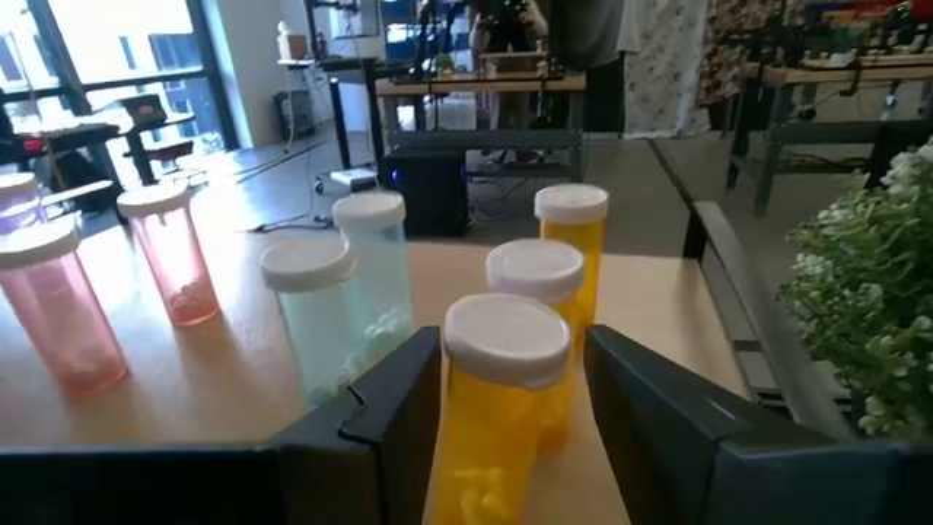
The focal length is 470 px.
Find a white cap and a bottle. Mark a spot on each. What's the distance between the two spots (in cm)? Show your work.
White cap: at (506, 334), depth: about 9.2 cm
Bottle: at (153, 204), depth: about 19.8 cm
Difference in the image plane: about 14.7 cm
Depth difference = 19.8 - 9.2 = 10.6 cm
Total distance = sqrt(difference in the image plane^2 + depth difference^2) = sqrt(14.7^2 + 10.6^2) = 18.1 cm
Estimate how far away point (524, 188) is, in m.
3.536
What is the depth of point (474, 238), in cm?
275.4
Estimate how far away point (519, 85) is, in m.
2.569
